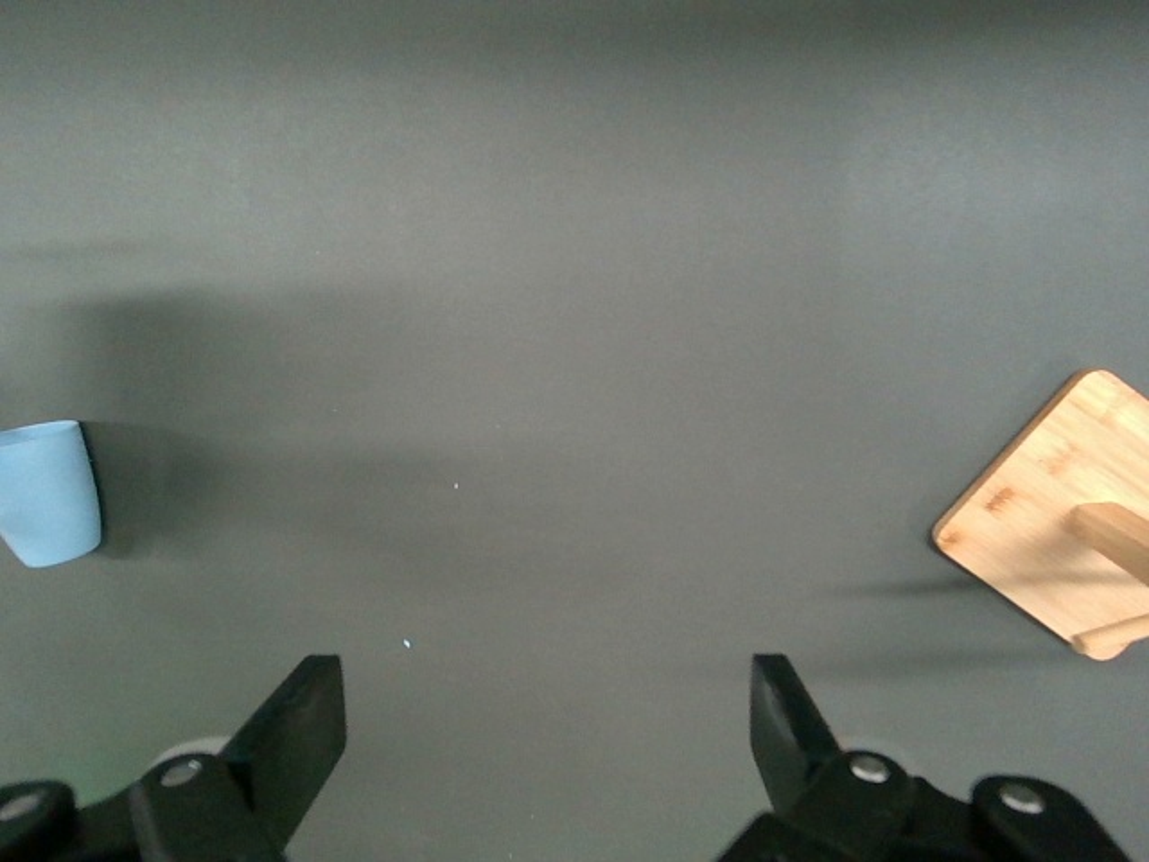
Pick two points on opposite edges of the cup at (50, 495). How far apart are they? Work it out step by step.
Physical size ≈ 12.3 cm
Opposite edges: (50, 422), (50, 564)
Apparent size = 564 - 422 = 142 px
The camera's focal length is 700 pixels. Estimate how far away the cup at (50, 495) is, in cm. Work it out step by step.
Distance = focal length * physical size / apparent size = 700 * 12.3 / 142 = 60.6 cm
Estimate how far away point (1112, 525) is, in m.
0.444
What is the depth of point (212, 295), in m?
0.545
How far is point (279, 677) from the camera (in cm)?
61.7
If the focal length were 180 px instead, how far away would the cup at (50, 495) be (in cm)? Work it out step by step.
Distance = focal length * physical size / apparent size = 180 * 12.3 / 142 = 15.6 cm
